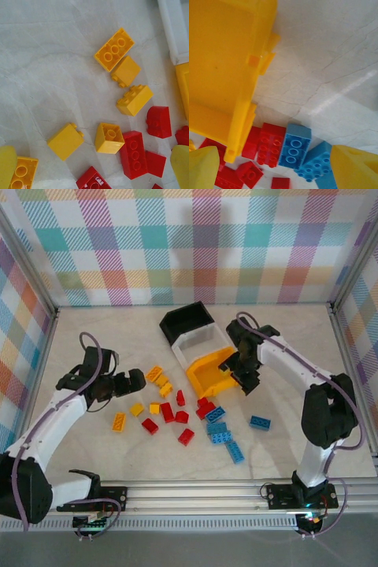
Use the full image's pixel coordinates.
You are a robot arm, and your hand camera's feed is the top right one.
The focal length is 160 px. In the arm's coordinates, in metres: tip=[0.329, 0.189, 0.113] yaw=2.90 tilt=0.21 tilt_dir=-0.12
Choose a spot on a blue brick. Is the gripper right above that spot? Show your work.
Blue brick: pixel (295, 145)
Spot straight below the gripper: (290, 85)
Gap right in the picture ≈ 0.011 m
Gap up in the picture ≈ -0.074 m
Picture right, in the arm's axes = (cos(yaw), sin(yaw)) = (cos(2.90), sin(2.90)) = (-0.971, 0.239)
Picture up, in the arm's axes = (-sin(yaw), cos(yaw)) = (-0.239, -0.971)
Move = gap right · picture right + gap up · picture up = 0.011 · (-0.971, 0.239) + (-0.074) · (-0.239, -0.971) = (0.007, 0.074) m
Target = tip + move = (0.329, 0.189) + (0.007, 0.074) = (0.336, 0.263) m
Distance to move = √(0.007² + 0.074²) = 0.074 m
Lined up (within 0.02 m)? 0.074 ≥ 0.02, so no
